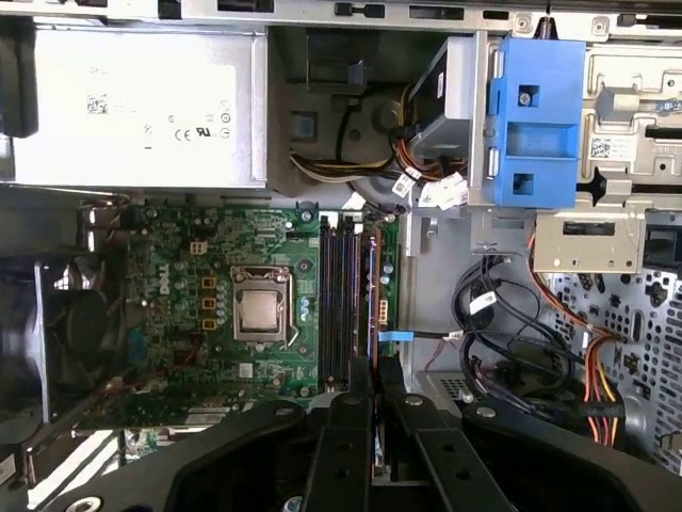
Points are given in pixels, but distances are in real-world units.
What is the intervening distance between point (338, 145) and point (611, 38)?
207mm

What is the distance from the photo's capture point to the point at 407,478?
10.3cm

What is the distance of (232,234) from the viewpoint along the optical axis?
1.193 ft

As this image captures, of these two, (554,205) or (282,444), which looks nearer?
(282,444)

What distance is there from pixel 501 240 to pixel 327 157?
16.0 cm

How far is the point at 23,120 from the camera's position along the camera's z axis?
0.211 metres

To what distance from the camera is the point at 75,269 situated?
0.256 meters

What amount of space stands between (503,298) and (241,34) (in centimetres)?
30.9

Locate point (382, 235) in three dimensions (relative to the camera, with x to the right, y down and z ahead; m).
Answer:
(0.035, -0.022, 0.370)

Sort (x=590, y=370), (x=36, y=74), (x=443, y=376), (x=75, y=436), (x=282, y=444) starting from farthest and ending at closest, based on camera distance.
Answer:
(x=443, y=376) → (x=75, y=436) → (x=590, y=370) → (x=36, y=74) → (x=282, y=444)

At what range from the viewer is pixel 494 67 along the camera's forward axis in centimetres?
21.2

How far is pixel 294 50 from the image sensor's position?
0.833 ft

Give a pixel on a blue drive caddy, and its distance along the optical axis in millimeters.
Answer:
(538, 118), 209 millimeters

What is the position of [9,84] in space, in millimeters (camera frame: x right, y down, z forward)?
(-162, -86, 203)

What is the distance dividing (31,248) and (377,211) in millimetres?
246

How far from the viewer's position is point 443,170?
348 mm

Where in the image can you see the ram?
[373, 304]

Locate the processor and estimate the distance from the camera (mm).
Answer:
[258,312], 366 mm

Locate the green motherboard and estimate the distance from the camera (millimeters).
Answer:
[193, 277], 367 millimeters

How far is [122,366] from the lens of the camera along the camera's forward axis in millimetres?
314

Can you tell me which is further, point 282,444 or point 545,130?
point 545,130
